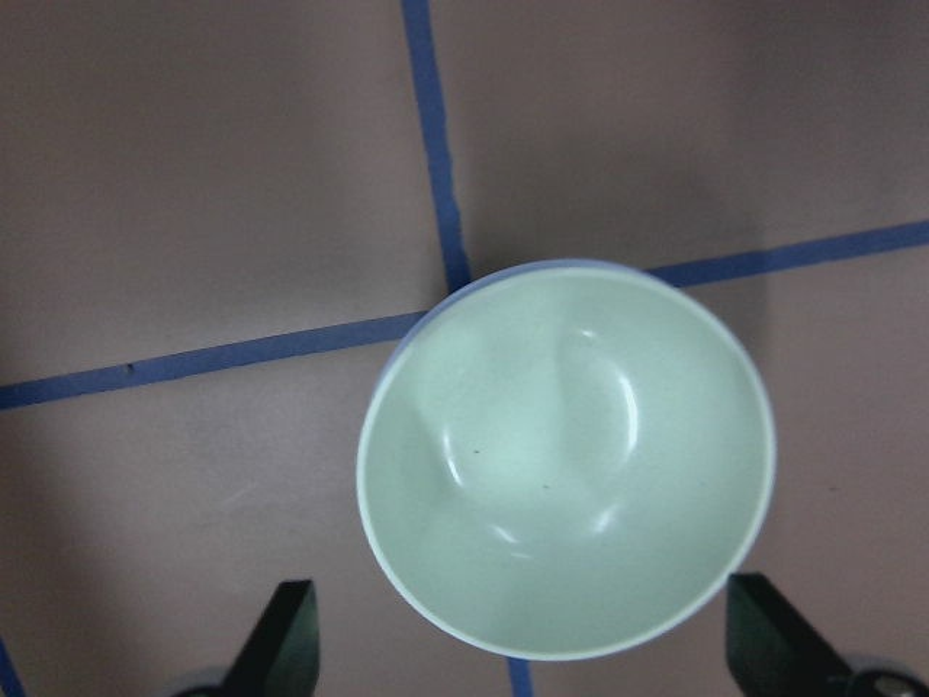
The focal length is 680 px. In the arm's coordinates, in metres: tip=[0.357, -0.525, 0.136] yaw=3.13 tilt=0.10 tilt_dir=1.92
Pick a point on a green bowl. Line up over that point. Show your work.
Green bowl: pixel (566, 450)
Where the gripper would land: (485, 426)
Error right in the image ≈ 0.035 m
Error up in the image ≈ -0.013 m
Image right, in the arm's axes = (cos(yaw), sin(yaw)) = (cos(3.13), sin(3.13)) = (-1.000, 0.012)
Image up, in the arm's axes = (-sin(yaw), cos(yaw)) = (-0.012, -1.000)
Move = error right * image right + error up * image up = 0.035 * (-1.000, 0.012) + (-0.013) * (-0.012, -1.000) = (-0.035, 0.013) m
New position = tip + move = (0.357, -0.525) + (-0.035, 0.013) = (0.322, -0.512) m
Length of the move = sqrt((-0.035)^2 + 0.013^2) = 0.037 m
Lined up to begin with (within 0.02 m)? 0.037 >= 0.02, so no
